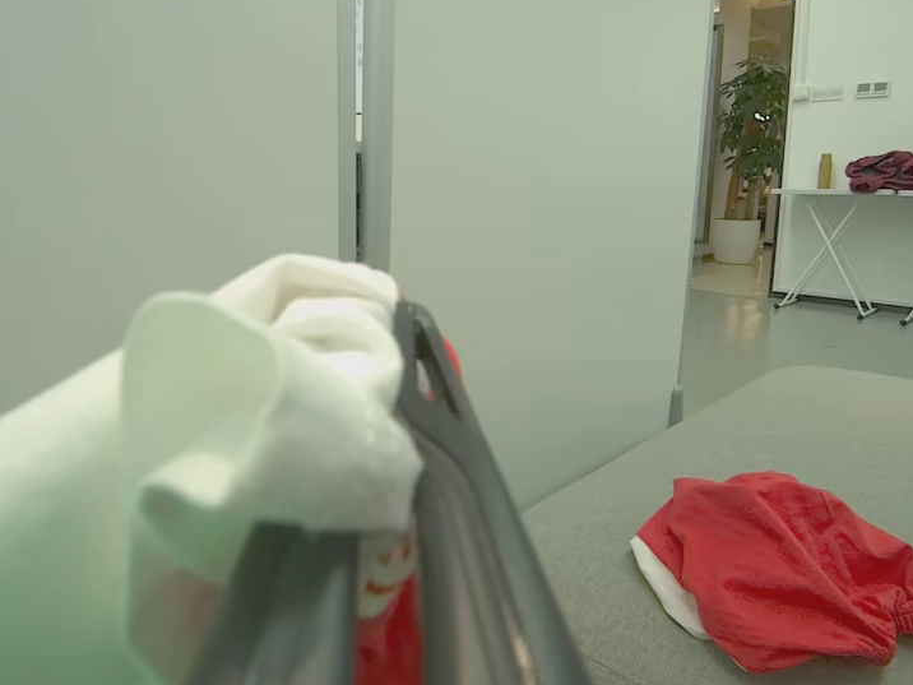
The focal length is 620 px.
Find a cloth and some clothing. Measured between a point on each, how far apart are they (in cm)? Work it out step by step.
Cloth: at (811, 587), depth ≈ 43.4 cm
Clothing: at (897, 170), depth ≈ 331.1 cm
Gap across the image ≈ 270.3 cm
Depth gap = 331.1 - 43.4 = 287.7 cm
Distance = √(gap across the image² + depth gap²) = √(270.3² + 287.7²) = 394.8 cm
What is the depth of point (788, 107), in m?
3.809
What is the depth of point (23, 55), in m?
0.508
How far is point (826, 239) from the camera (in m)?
3.722
